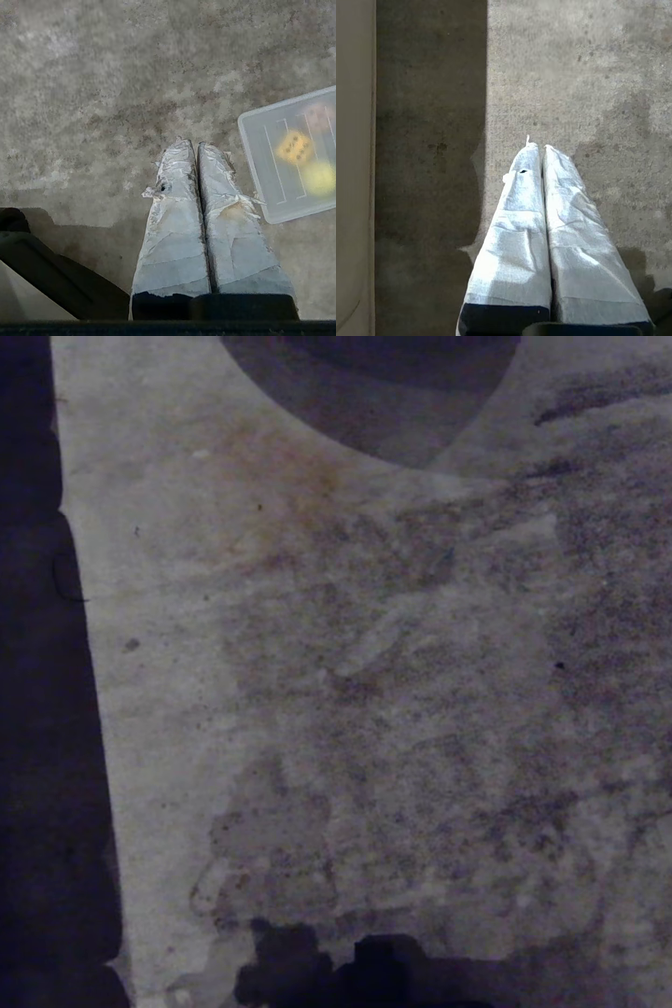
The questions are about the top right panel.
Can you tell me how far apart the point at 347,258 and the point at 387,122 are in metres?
0.300

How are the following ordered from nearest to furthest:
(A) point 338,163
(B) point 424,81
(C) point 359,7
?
(A) point 338,163 → (C) point 359,7 → (B) point 424,81

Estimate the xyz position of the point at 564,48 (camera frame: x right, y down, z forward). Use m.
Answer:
(0.100, -0.198, 0.585)

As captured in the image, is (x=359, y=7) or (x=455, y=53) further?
(x=455, y=53)

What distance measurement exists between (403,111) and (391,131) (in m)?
0.039

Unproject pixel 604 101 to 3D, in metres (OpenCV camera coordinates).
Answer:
(0.168, -0.110, 0.587)

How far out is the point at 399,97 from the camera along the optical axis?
0.581 meters

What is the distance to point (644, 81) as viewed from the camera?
0.587 metres

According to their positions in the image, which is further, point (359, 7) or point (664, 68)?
point (664, 68)

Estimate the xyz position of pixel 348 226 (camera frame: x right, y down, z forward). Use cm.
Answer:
(-14.7, 5.6, 33.2)

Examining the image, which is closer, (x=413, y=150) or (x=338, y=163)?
(x=338, y=163)

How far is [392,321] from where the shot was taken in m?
0.587

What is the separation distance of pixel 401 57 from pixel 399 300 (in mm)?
405

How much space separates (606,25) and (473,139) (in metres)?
0.292

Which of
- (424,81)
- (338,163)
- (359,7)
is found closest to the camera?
(338,163)

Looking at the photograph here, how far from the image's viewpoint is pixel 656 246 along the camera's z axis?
0.591m

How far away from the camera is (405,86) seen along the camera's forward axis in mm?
582

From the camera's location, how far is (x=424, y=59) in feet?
1.908

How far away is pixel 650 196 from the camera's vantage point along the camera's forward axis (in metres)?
0.590

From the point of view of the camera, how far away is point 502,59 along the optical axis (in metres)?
0.584

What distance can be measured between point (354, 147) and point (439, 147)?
0.803 ft

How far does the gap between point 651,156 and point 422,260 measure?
42.3cm

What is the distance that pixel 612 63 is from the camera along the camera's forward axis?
0.586m
